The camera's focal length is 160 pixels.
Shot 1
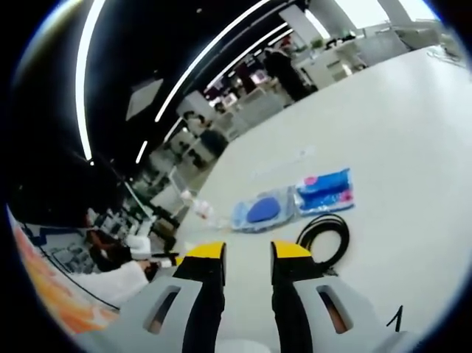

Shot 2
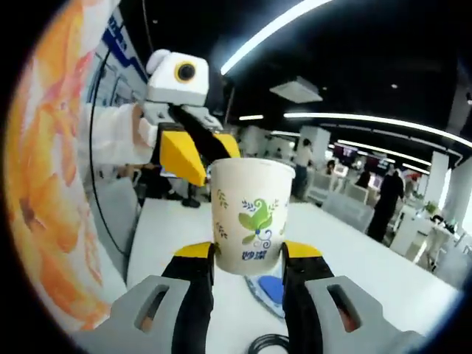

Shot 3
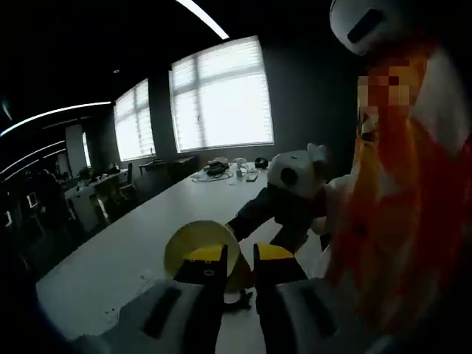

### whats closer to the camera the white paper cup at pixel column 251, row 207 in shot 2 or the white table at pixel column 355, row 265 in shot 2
white paper cup

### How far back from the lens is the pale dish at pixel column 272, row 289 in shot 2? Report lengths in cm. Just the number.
33.2

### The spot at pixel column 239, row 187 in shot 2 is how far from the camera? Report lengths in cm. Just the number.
8.7

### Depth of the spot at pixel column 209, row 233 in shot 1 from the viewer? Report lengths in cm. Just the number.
54.1

